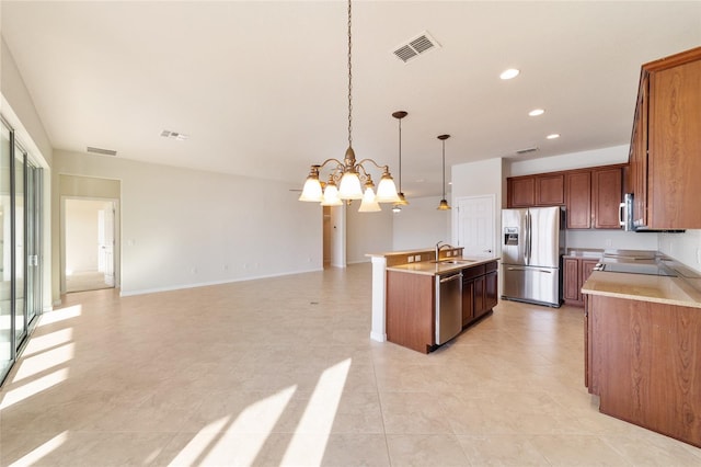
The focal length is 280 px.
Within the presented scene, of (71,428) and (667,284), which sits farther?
(667,284)

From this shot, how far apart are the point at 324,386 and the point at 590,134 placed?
523 centimetres

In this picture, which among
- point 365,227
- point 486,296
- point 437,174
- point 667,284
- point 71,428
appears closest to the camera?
point 71,428

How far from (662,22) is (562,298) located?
4.45 meters

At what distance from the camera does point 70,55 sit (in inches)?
96.0

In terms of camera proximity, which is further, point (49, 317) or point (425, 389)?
point (49, 317)

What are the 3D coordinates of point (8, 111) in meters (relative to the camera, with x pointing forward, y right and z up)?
(2.51, -3.04, 1.09)

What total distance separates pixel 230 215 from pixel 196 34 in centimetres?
580

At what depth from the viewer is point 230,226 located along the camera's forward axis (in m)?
7.49

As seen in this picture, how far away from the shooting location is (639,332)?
6.63 ft

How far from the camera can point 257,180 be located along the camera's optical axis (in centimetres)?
796

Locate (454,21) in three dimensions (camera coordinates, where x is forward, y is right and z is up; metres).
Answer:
(2.01, 0.73, 1.50)

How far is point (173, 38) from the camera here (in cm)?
219

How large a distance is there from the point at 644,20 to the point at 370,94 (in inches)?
84.5

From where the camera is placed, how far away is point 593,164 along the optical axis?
527cm

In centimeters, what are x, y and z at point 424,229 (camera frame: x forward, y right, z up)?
(1164, 305, 16)

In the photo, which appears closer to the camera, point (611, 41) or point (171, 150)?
point (611, 41)

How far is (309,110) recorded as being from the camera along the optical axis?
3.49 meters

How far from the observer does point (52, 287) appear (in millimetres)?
5035

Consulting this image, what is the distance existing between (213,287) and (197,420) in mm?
5193

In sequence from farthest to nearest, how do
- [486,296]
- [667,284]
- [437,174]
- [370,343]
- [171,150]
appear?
[437,174] → [171,150] → [486,296] → [370,343] → [667,284]

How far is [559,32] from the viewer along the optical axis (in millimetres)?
2119

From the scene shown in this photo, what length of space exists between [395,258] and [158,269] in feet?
18.5
